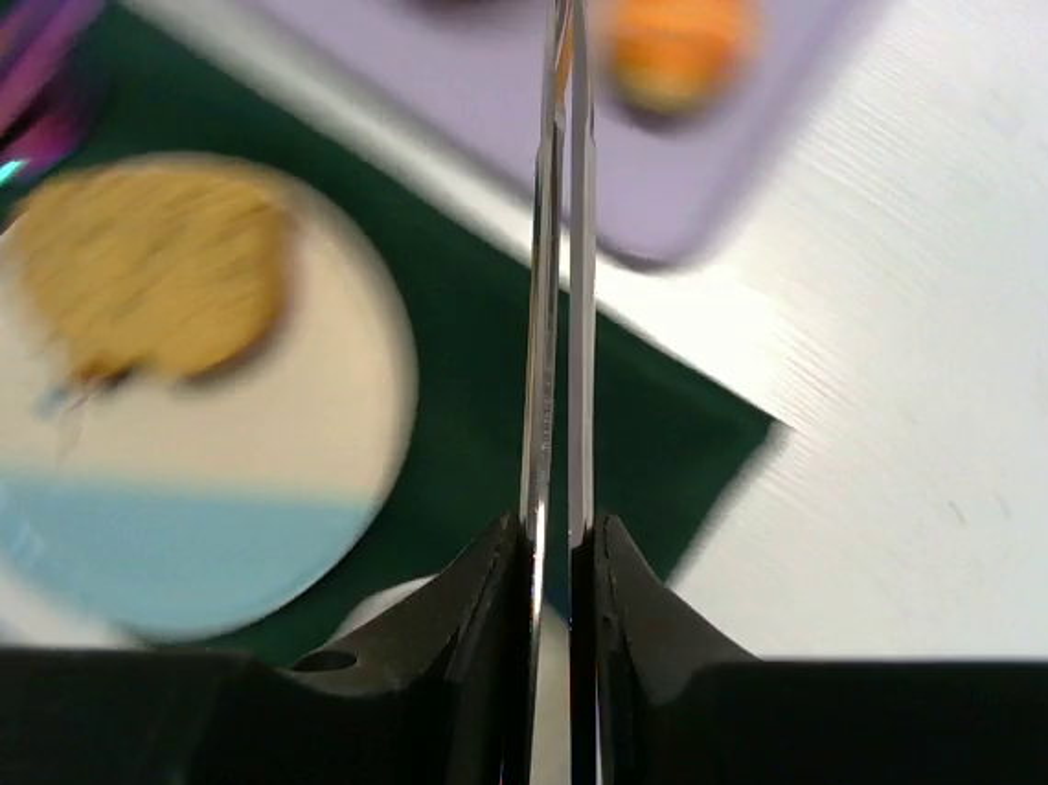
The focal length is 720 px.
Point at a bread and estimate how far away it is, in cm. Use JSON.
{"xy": [153, 265], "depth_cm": 29.7}
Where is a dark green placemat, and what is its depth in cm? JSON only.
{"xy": [675, 436], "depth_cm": 31.4}
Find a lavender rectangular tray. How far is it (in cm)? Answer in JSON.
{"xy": [455, 63], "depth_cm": 33.5}
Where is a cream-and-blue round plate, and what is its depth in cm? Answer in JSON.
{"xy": [170, 510], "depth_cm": 32.0}
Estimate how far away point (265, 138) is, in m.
0.327
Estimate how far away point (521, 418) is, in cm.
32.1
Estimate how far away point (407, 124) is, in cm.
33.7
